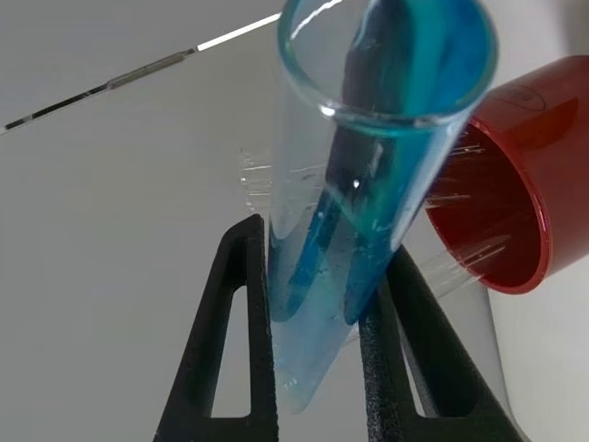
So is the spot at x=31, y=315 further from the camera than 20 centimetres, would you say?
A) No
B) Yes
B
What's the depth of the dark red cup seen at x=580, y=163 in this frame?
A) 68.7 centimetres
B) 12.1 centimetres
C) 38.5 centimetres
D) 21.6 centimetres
D
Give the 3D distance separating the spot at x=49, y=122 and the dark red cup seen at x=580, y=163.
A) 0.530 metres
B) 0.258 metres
B
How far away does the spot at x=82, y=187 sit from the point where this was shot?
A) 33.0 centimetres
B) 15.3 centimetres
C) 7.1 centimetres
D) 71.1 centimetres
A
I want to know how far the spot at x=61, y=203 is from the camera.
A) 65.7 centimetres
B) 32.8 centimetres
B
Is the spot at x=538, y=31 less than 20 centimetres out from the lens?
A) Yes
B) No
B
